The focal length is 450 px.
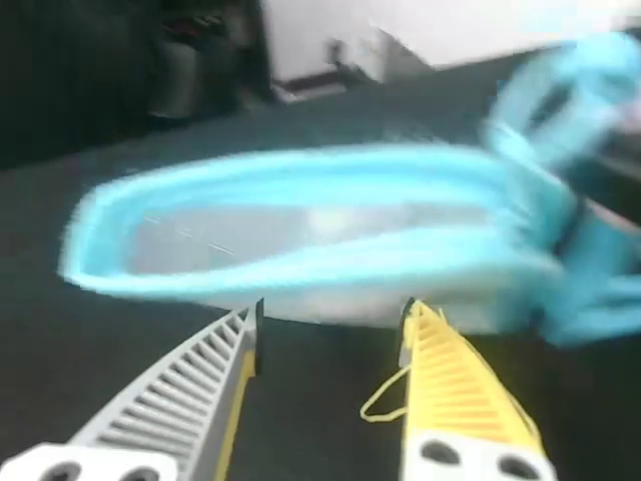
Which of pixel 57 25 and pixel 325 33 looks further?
pixel 325 33

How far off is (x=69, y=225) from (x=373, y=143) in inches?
11.99

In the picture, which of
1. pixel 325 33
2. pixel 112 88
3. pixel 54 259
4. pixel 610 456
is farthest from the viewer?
pixel 325 33

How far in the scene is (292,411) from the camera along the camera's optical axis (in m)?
0.281

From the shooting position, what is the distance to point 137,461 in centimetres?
7.3

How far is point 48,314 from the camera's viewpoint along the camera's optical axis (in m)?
0.352

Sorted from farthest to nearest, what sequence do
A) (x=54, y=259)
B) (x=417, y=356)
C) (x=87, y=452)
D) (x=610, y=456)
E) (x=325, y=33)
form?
(x=325, y=33) > (x=54, y=259) > (x=610, y=456) > (x=417, y=356) > (x=87, y=452)

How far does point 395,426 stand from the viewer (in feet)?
0.879

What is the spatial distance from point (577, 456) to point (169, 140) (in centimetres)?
46.2

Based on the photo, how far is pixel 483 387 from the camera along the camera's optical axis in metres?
0.093

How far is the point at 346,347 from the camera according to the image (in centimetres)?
30.8

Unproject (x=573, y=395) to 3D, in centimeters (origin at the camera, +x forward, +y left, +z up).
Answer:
(27.6, -15.9, -9.7)

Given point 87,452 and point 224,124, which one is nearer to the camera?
point 87,452

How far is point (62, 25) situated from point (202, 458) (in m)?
0.566

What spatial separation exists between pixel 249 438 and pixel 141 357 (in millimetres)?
99

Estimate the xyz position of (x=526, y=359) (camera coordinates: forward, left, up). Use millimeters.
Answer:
(294, -139, -80)

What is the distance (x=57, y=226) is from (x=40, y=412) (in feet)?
0.616

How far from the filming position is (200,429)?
0.284 feet

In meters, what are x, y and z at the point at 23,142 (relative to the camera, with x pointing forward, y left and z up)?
(0.589, 0.368, 0.118)

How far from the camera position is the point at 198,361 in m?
0.106

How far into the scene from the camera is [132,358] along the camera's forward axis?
31.6 cm

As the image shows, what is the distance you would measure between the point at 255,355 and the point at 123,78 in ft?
1.814

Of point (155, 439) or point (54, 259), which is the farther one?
point (54, 259)
